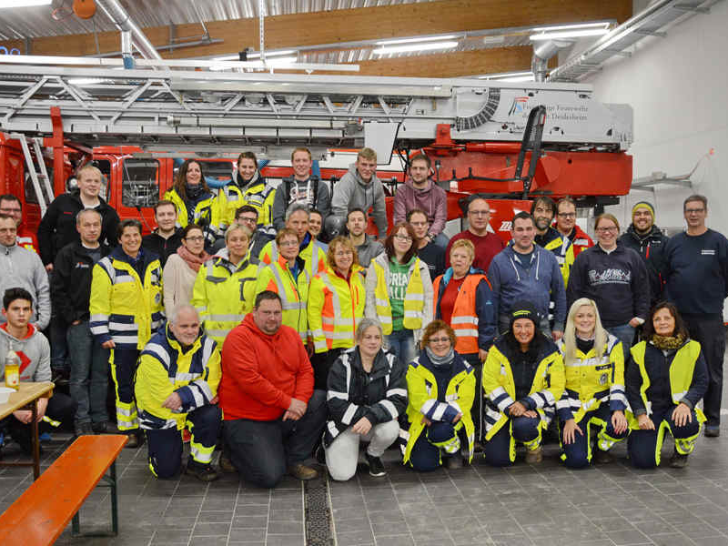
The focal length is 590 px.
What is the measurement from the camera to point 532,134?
7.15 m

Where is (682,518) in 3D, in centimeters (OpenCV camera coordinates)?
(207, 159, 388)

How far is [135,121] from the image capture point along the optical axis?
21.2 ft

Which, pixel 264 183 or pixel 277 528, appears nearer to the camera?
pixel 277 528

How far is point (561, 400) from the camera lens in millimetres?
4854

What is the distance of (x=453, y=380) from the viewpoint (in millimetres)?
4691

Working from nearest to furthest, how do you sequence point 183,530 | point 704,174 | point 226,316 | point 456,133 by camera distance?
point 183,530 < point 226,316 < point 456,133 < point 704,174

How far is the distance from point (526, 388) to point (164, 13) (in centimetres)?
1117

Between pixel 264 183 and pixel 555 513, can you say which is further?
pixel 264 183

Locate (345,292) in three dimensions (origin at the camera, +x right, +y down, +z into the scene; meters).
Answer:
(-0.15, 0.16, 4.85)

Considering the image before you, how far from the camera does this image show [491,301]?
5.04 meters

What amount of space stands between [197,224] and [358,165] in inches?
66.3

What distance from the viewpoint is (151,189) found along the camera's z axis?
912 centimetres

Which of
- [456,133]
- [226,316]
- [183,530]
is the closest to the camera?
[183,530]

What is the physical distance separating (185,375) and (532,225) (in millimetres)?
3159

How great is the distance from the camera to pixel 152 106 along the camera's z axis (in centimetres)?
646

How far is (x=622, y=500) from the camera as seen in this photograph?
414 centimetres

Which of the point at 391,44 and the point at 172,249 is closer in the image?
the point at 172,249

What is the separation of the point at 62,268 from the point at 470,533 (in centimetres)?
401

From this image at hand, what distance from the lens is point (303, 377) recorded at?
4.61 m

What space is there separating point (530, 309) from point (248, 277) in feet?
7.63

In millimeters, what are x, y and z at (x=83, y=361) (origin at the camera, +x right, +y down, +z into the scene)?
(-2489, 787, 5178)

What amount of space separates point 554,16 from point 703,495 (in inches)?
406
